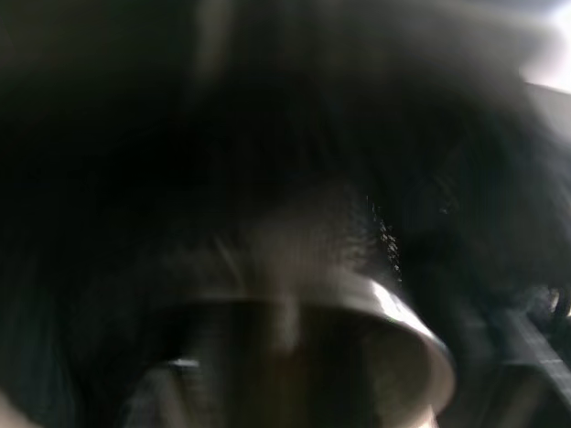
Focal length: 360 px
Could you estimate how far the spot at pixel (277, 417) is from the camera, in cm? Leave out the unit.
6.6
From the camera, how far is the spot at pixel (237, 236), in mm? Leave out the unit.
87
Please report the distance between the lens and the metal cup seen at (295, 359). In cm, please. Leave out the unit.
7.0
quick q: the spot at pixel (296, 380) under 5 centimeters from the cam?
No.
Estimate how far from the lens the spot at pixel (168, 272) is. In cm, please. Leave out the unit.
7.8
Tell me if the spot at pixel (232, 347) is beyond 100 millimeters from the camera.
No.
